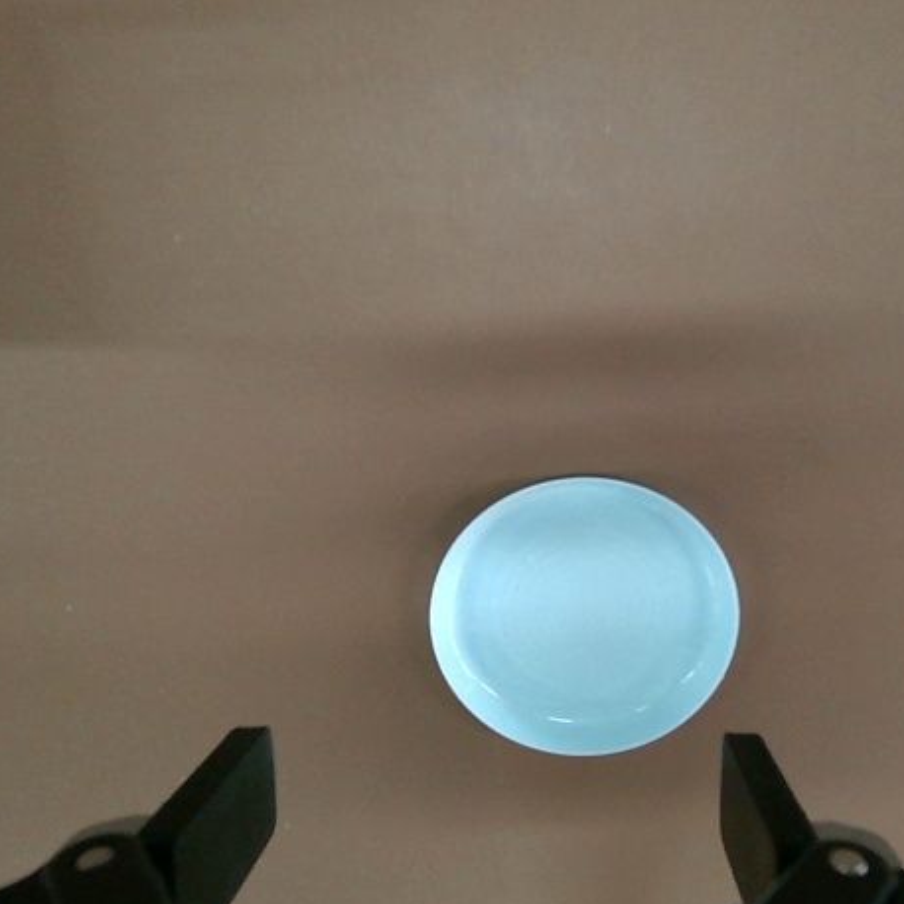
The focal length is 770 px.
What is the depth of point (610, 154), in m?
0.396
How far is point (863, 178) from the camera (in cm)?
39.7
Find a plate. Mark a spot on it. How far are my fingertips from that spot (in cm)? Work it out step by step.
Where the fingertips would meet: at (505, 752), depth ~ 16.4 cm
Plate: at (583, 614), depth ~ 47.3 cm
Forward = object depth - fingertip depth = 47.3 - 16.4 = 30.9 cm
Right of the fingertips ~ 2.8 cm
Down from the fingertips ~ 2.7 cm
Total distance = sqrt(forward**2 + right**2 + down**2) = sqrt(30.9**2 + 2.8**2 + 2.7**2) = 31.1 cm
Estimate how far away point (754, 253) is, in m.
0.409
